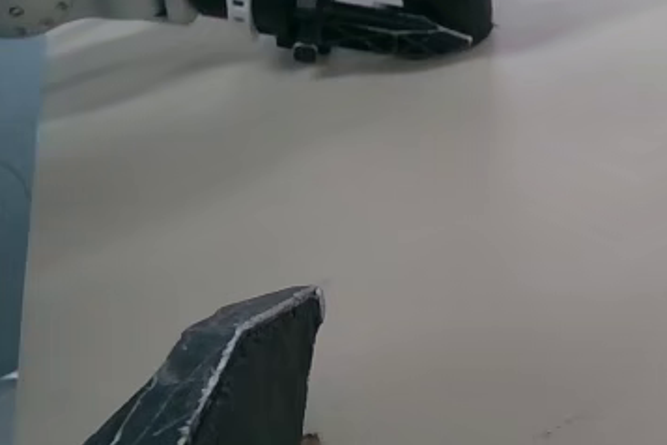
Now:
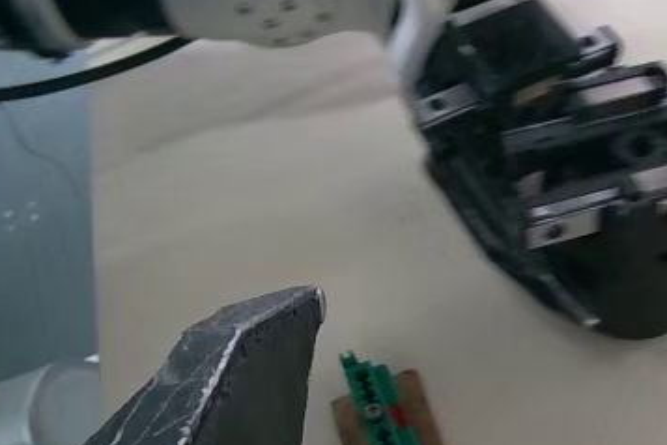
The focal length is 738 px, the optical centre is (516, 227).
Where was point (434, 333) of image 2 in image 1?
[339, 400]
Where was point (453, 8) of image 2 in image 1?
moved
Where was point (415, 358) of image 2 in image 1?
[319, 423]
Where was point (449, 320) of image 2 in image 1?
[355, 388]
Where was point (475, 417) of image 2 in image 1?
out of view
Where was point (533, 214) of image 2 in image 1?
moved
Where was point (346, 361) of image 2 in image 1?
hidden
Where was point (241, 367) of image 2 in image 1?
on the gripper
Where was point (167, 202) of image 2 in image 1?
[105, 250]
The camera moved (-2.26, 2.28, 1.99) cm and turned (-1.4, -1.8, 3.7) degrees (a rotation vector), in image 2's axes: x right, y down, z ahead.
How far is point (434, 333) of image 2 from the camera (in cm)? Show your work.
In image 1: (339, 400)
Lens distortion: small
Without the rotation = (339, 400) rotated by (1.4, 1.8, -3.7) degrees = (375, 390)
Disparity in x = 375 - 434 = -59 px
Pixels from centre = 375 - 516 = -141 px
Depth = (focal length * move right - pixels from centre * move ahead) / disparity = (738 * (-2.26) - (-141) * 1.99) / (-59) = (-1667.88 - (-280.59)) / (-59) = -1387.29 / (-59) = 23.5 cm
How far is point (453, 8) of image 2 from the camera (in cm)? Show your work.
In image 1: it moved, so can't triangulate
Estimated depth ~ 20.6 cm
